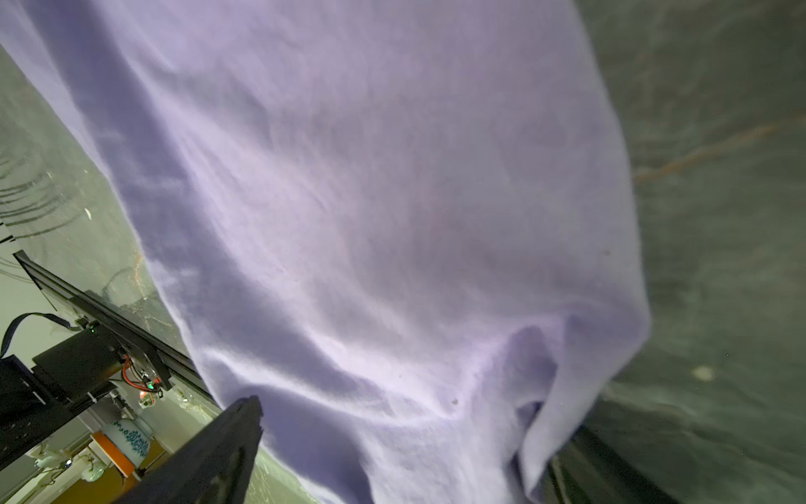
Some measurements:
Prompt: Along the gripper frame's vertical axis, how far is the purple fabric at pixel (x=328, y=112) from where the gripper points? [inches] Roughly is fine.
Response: Up: 3 in

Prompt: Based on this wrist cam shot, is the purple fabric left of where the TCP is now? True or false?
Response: True

